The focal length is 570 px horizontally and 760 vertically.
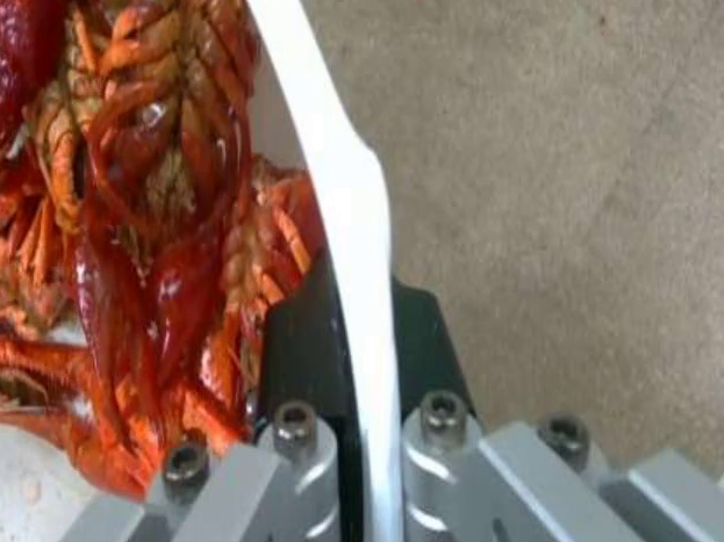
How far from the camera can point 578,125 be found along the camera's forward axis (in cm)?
66.5

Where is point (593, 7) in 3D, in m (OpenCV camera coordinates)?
(0.248, -0.215, 0.641)

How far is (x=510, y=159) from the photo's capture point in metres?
0.690

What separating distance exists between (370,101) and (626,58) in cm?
28.5

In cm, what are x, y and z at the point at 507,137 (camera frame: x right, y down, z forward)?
(16.7, -11.8, 68.7)

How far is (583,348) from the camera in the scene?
711 mm

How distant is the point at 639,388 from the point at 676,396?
0.128 ft

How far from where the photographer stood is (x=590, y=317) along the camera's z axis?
70.3 centimetres

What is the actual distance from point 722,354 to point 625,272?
12.3 centimetres

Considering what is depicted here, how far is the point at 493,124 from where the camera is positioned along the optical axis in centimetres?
68.8

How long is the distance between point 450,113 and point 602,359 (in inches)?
11.07

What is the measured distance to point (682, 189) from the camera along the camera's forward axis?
657 mm

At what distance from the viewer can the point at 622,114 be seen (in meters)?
0.654

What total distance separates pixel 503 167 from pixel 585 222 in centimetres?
10.1

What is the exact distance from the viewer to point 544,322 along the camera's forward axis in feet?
2.346

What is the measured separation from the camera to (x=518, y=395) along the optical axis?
74.0 cm

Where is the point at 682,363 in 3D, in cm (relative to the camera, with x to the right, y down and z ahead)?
(35.9, 7.8, 69.6)

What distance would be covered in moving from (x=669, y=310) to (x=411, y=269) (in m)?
0.289
